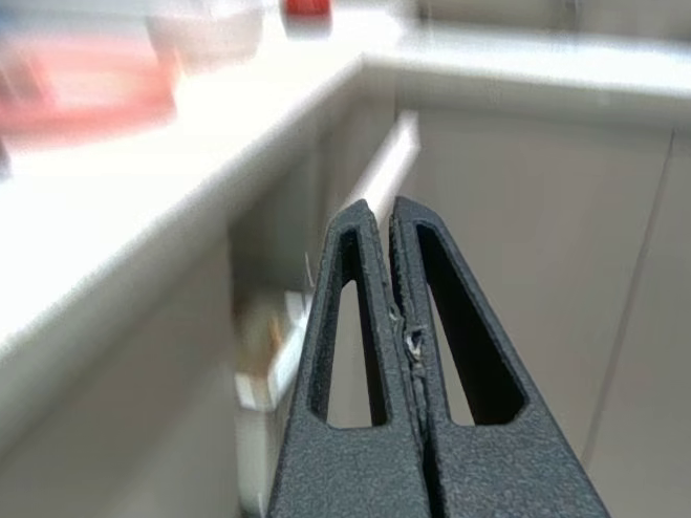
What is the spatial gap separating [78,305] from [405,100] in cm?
60.5

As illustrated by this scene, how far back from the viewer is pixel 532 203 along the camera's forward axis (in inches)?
33.21

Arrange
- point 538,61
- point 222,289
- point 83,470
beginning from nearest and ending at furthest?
point 83,470, point 222,289, point 538,61

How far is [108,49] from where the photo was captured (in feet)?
1.850

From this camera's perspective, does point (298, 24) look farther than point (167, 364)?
Yes

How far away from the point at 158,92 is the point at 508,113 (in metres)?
0.458

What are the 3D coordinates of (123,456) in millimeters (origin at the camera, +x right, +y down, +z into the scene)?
(-140, 124, 419)

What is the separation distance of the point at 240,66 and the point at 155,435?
35.0 cm

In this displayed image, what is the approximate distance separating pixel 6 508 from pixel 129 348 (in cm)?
11.6

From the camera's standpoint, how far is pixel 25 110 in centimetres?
45.1

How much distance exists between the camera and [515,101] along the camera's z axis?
2.607 feet

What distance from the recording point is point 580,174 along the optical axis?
31.91 inches

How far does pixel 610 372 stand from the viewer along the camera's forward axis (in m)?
0.915

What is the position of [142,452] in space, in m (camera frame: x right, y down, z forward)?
(-0.135, 0.128, 0.444)

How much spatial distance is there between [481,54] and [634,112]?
18.3 cm

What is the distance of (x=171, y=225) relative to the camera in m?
0.370

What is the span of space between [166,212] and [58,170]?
0.280 feet

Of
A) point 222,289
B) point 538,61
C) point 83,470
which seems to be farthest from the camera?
point 538,61

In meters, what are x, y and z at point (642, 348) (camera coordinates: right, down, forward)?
(0.384, 0.117, 0.885)

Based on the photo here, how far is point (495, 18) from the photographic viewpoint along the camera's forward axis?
1.256 m

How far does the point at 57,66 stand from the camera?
533mm

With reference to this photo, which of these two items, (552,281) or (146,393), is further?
(552,281)
